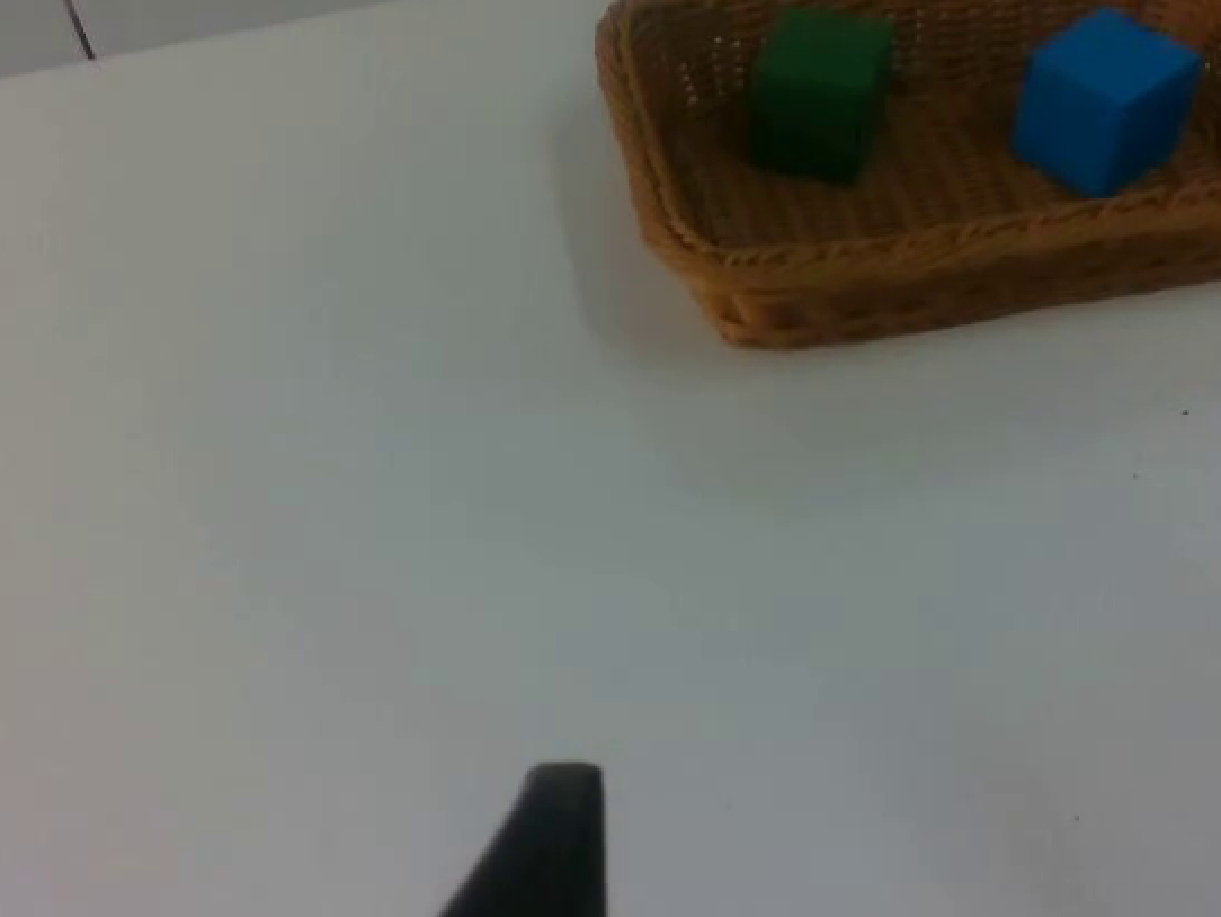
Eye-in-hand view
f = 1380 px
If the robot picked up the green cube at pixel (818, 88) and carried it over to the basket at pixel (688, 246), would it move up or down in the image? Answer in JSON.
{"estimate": "down"}
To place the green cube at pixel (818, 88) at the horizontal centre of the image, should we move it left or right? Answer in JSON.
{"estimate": "left"}
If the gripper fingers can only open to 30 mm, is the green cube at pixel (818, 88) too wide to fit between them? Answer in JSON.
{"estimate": true}
